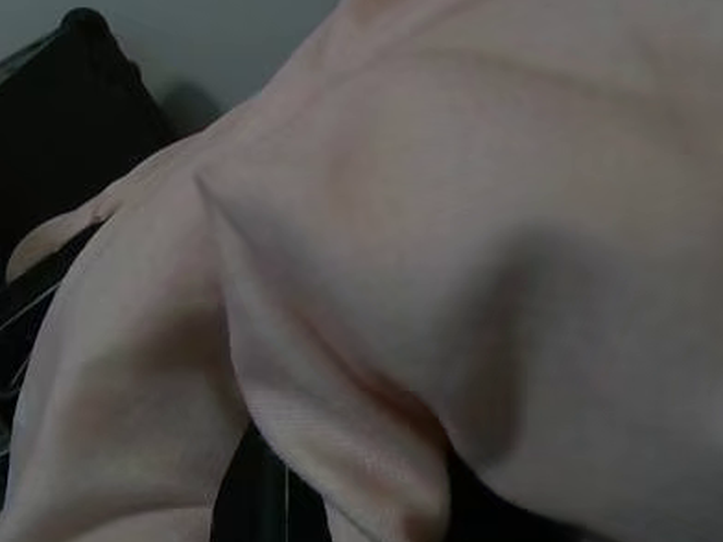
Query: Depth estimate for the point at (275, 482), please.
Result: Maybe 7.0 cm.
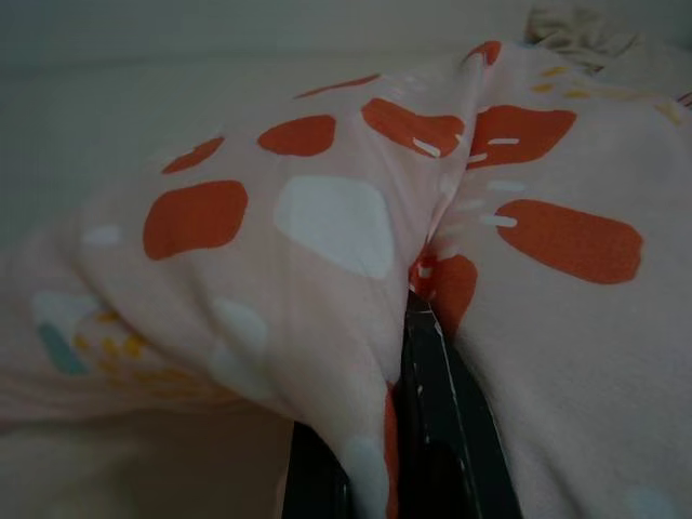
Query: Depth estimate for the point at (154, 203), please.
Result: Maybe 10.1 cm.
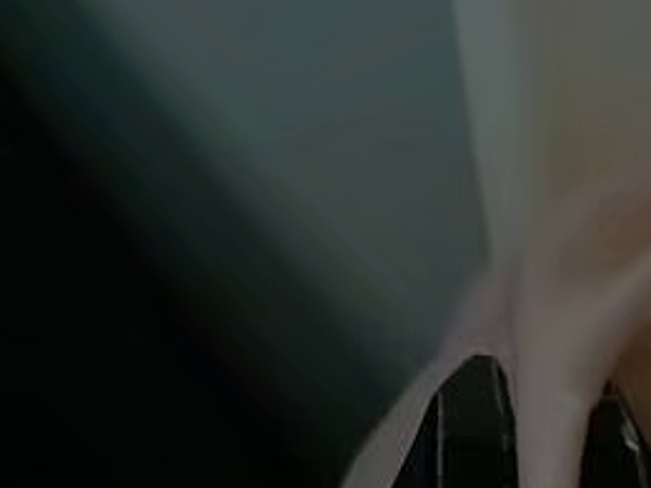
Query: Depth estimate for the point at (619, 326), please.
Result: Maybe 8.8 cm.
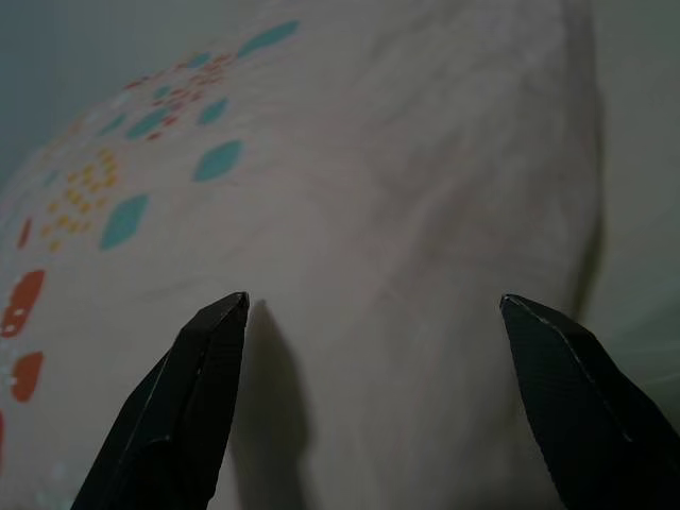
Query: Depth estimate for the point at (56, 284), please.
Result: Maybe 18.1 cm.
